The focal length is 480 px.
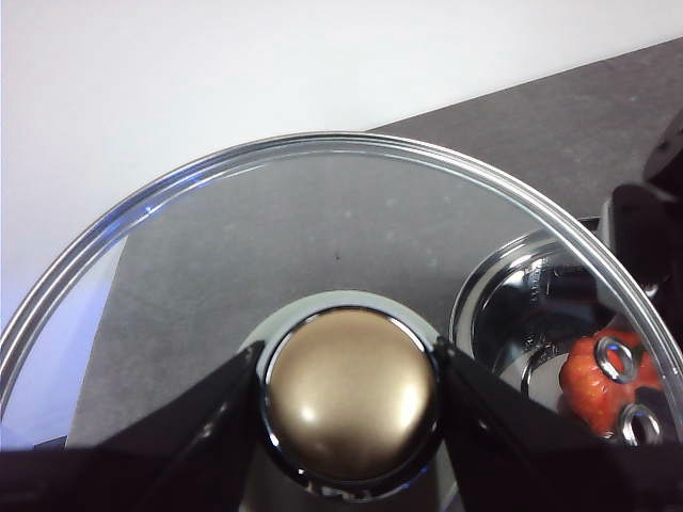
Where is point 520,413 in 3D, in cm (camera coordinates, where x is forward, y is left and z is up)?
(8.9, -3.1, -2.9)

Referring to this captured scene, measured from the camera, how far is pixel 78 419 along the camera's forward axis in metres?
0.570

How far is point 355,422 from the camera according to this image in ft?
0.326

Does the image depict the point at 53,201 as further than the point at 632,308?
Yes

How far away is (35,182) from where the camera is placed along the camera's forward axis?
815 millimetres

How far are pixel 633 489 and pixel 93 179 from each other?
0.922m

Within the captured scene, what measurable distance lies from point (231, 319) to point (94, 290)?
0.276 meters

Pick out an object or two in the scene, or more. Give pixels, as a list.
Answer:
- glass lid (319, 224)

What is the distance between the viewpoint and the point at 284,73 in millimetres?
767

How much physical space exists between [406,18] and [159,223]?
1.690ft

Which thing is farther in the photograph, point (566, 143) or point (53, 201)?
point (53, 201)

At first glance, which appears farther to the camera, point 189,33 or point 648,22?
point 648,22

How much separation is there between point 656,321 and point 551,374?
229mm

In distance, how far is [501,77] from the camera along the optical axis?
83.6 cm

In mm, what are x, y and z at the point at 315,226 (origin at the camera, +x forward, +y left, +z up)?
(717, 51, 45)

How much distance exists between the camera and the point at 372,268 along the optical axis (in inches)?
24.82

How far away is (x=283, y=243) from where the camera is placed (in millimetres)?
708

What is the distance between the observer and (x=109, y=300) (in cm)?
71.2
